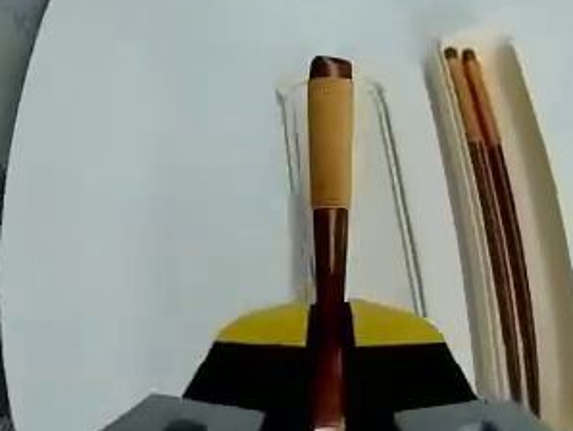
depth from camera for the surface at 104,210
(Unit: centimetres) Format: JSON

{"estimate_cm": 20.1}

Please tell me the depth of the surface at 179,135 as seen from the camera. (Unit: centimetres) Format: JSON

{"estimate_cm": 21.1}

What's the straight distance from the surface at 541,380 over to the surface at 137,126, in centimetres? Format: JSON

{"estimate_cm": 25.8}

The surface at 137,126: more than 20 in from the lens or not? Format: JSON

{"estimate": false}

